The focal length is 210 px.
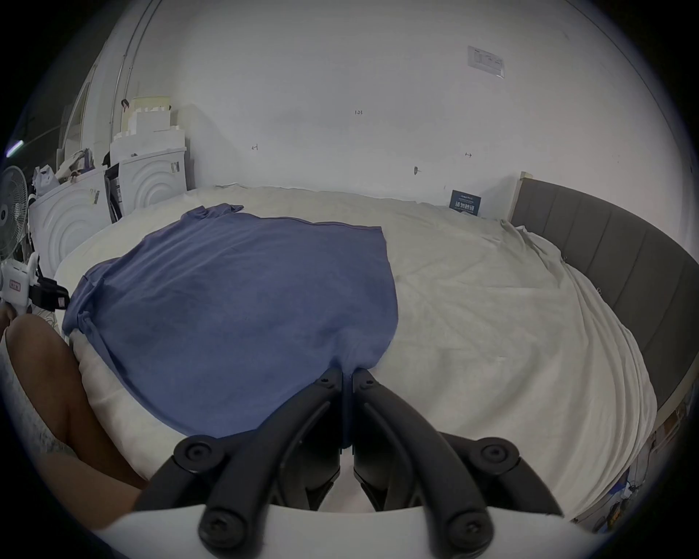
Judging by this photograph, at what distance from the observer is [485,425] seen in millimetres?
135

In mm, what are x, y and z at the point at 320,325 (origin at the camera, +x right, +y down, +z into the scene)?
(-33, 52, 231)

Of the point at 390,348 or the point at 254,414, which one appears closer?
the point at 254,414

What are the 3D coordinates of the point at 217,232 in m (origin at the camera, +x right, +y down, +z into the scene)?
(-0.321, -0.115, 0.426)

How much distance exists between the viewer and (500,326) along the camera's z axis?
0.250 metres

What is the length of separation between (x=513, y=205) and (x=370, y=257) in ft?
3.417

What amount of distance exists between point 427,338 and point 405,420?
0.188 metres

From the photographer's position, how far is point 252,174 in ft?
3.687

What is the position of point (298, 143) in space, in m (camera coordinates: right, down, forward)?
(-0.289, -0.774, 0.986)

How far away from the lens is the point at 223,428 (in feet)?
0.403

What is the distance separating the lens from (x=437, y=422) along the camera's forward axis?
14.5 cm

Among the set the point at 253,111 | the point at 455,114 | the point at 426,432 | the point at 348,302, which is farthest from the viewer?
the point at 253,111

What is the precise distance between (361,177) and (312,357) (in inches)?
41.62

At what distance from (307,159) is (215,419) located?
1.215 metres

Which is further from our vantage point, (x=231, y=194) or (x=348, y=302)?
(x=231, y=194)

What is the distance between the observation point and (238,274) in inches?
11.55

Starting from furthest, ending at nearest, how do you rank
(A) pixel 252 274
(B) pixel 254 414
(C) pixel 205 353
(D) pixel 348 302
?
(A) pixel 252 274 > (D) pixel 348 302 > (C) pixel 205 353 > (B) pixel 254 414

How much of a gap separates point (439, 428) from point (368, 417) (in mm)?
125

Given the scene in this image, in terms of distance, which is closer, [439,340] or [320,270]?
[439,340]

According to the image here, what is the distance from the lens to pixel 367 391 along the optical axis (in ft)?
0.267

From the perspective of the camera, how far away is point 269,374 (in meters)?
0.173

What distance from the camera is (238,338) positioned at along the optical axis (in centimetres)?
20.1

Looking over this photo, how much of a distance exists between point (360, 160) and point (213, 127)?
1093mm
